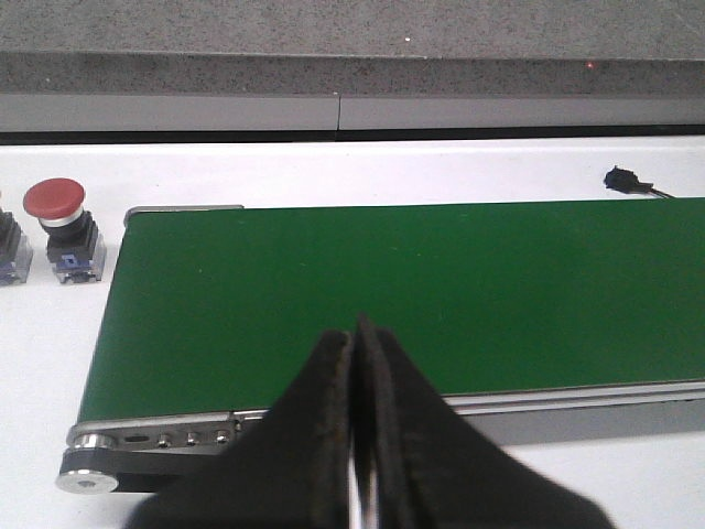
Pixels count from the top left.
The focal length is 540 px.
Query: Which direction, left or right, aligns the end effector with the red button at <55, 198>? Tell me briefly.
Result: Looks like left.
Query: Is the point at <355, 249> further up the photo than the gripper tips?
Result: Yes.
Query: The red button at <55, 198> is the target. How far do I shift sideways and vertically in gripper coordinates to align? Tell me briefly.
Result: Move 19.5 centimeters to the left and 3.0 centimeters down.
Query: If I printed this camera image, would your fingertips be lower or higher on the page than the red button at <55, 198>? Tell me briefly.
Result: In the camera image, the fingertips appear lower than the red button at <55, 198>.
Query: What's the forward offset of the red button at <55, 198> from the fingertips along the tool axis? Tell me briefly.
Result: Approx. 25.9 centimeters.
